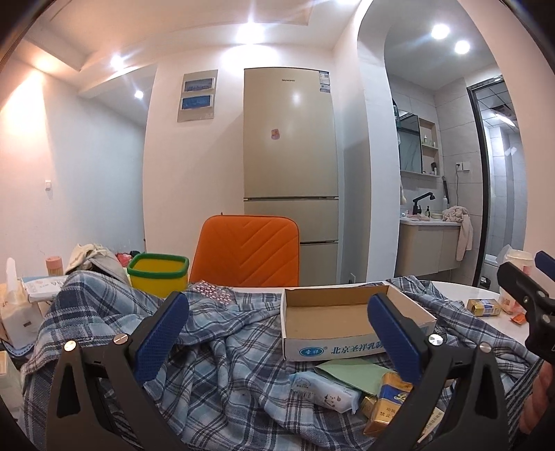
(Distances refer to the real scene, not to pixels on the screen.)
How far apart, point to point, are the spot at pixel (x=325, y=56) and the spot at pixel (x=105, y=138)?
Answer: 3.03m.
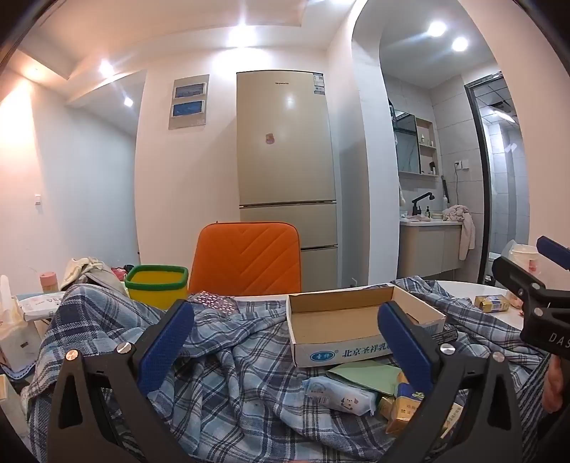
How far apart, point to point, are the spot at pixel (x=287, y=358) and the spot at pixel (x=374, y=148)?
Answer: 1.35m.
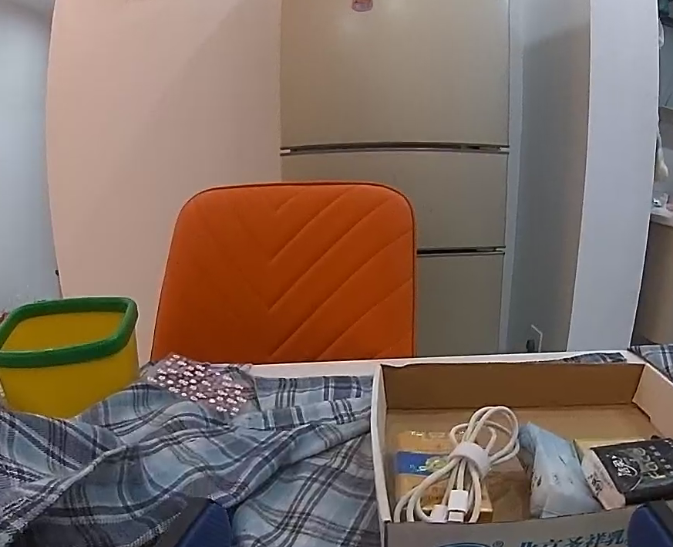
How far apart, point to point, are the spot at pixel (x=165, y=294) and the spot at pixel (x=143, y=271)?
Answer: 1.08m.
